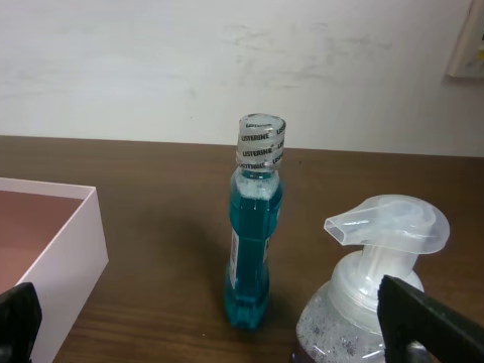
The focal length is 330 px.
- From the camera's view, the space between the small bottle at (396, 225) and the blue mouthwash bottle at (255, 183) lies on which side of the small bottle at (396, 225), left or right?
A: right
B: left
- B
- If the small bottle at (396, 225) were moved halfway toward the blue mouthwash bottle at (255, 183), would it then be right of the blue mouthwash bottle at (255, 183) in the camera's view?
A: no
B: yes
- B
